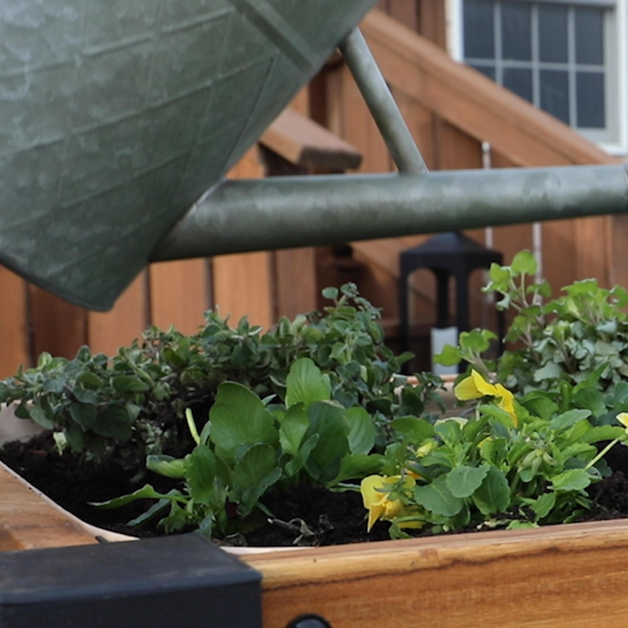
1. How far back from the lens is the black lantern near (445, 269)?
Its depth is about 2.800 meters.
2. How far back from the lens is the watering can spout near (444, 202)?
Its depth is about 0.981 meters.
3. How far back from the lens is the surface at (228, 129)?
Its depth is about 0.967 meters.
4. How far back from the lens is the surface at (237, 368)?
Its depth is about 1.228 meters.
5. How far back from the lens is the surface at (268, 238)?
Its depth is about 0.980 meters.
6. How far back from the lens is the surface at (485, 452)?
Its depth is about 0.945 meters.
